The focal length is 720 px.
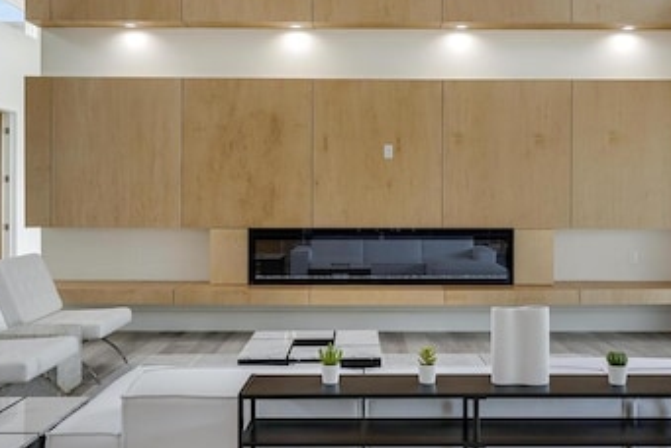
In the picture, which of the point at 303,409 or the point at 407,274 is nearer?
the point at 303,409

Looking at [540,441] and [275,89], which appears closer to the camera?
[540,441]

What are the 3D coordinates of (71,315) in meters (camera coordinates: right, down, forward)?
(-1.85, 0.64, 5.25)

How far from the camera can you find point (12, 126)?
903cm

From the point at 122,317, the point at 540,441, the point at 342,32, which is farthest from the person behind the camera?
the point at 342,32

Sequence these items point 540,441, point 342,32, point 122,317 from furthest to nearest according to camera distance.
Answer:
point 342,32
point 122,317
point 540,441

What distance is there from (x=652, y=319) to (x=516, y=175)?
183 centimetres

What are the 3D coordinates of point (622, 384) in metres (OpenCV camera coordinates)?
(0.80, 0.44, 1.98)

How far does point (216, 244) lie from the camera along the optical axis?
624cm

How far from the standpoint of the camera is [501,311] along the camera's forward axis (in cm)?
199

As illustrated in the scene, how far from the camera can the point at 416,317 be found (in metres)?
6.46

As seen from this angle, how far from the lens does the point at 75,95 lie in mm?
6271

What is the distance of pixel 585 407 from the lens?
2136 millimetres

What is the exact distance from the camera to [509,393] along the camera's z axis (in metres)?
1.88

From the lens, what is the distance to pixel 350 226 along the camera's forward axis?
619cm

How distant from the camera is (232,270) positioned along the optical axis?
20.5 feet

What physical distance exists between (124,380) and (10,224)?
717 cm

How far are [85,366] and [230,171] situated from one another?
1.93m

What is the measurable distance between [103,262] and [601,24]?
4.83 meters

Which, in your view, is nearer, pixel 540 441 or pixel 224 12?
pixel 540 441

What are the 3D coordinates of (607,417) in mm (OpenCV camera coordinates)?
(806, 571, 2120)

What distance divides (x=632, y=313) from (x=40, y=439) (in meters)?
5.27

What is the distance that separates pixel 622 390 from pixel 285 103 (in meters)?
4.62
